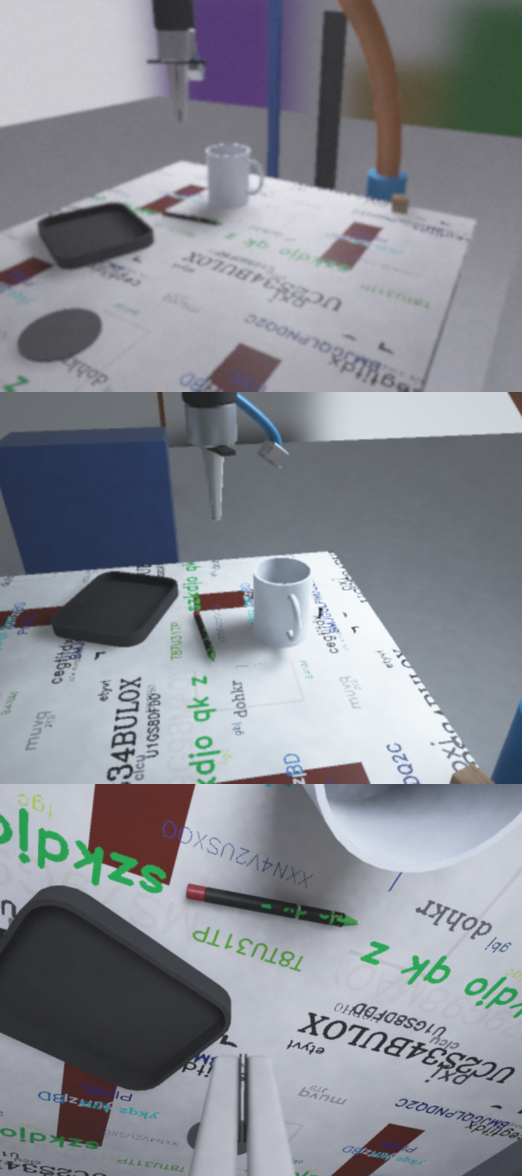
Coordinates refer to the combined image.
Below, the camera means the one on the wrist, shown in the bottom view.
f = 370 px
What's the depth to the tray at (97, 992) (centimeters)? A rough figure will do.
31 cm
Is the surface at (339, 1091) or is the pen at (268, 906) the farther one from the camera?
The surface at (339, 1091)
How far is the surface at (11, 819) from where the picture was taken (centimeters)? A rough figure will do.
23 cm
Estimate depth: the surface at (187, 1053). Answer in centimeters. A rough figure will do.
35 cm
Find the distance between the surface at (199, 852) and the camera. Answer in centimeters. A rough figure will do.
24 cm
